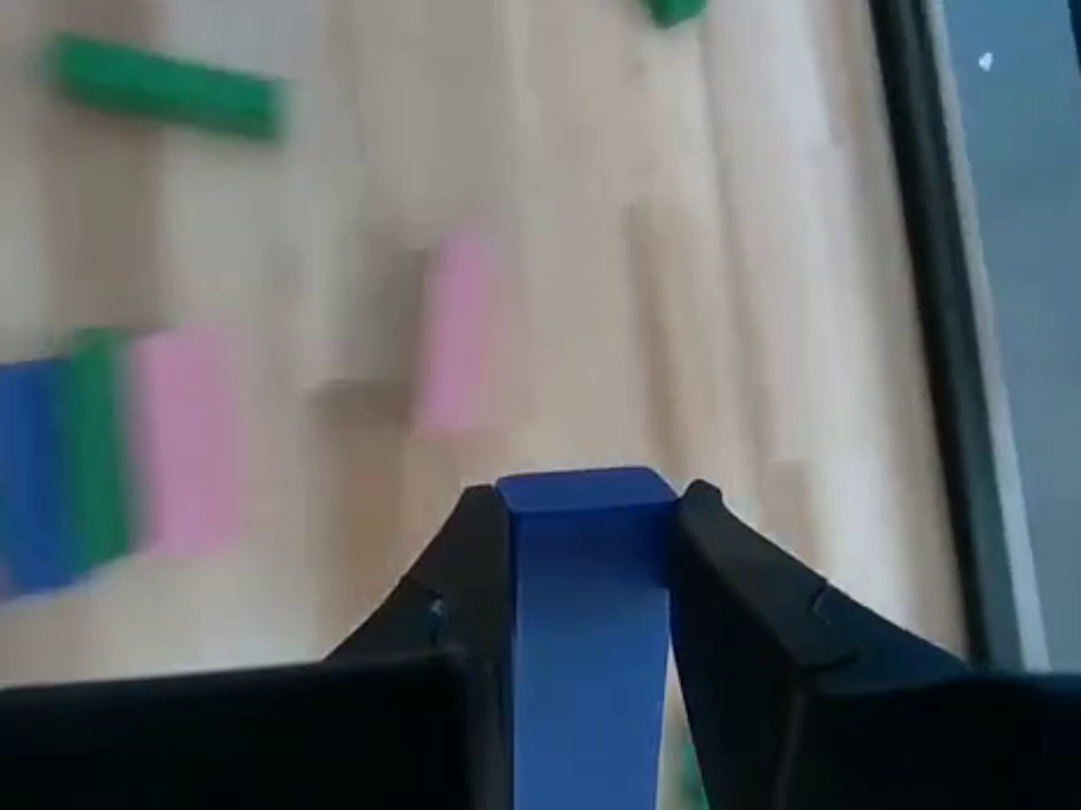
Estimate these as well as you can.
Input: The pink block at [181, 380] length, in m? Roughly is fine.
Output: Approx. 0.08m.
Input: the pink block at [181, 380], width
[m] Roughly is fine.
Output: Approx. 0.03m.
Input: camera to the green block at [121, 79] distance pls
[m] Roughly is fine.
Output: Approx. 0.25m.
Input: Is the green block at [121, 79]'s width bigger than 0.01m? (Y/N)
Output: Y.
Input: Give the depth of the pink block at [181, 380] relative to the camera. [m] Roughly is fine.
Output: Approx. 0.26m.
